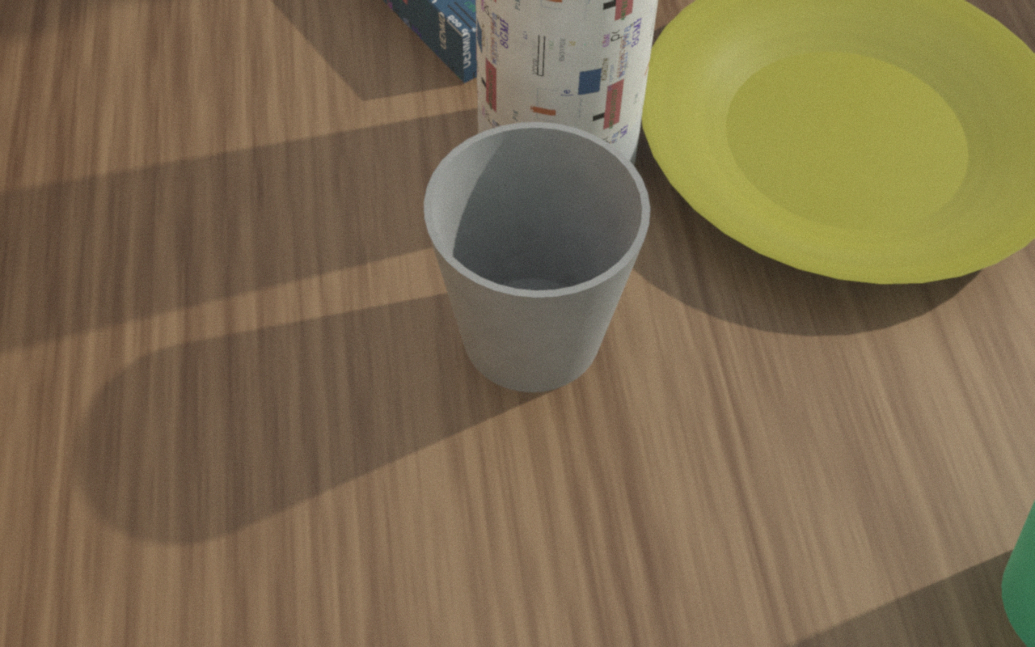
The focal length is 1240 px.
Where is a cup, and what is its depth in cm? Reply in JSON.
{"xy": [535, 239], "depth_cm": 53.8}
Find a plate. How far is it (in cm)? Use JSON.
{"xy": [850, 132], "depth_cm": 60.7}
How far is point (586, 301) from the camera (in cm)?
45.9
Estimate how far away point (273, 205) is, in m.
0.581
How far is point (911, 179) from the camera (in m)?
0.591
